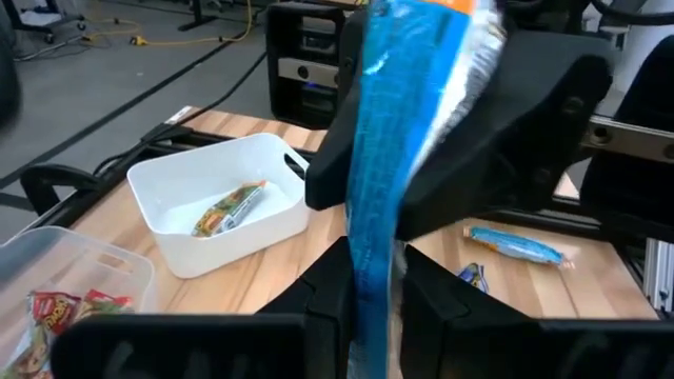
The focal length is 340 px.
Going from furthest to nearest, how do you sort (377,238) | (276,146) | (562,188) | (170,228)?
1. (562,188)
2. (276,146)
3. (170,228)
4. (377,238)

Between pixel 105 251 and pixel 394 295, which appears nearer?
pixel 394 295

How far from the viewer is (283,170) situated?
1.627 feet

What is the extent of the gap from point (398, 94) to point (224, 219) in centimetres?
38.9

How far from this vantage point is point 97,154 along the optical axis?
79.63 inches

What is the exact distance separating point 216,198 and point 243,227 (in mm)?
128

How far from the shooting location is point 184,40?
3.700 meters

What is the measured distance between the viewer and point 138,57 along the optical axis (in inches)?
131.33

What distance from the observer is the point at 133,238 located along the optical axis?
1.389ft

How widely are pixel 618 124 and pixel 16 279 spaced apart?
510 millimetres

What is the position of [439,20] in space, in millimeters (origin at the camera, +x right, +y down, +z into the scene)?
(20, -34, 68)

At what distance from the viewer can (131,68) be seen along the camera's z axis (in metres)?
3.079

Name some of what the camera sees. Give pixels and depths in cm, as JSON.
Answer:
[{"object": "bar", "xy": [371, 283], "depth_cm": 8.5}]

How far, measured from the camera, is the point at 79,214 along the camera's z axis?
0.439m

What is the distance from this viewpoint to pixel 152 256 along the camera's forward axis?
1.326 ft

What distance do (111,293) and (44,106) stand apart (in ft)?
9.363

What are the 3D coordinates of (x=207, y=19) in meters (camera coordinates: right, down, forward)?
(-1.655, -2.185, 4.255)

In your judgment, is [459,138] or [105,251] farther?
[105,251]
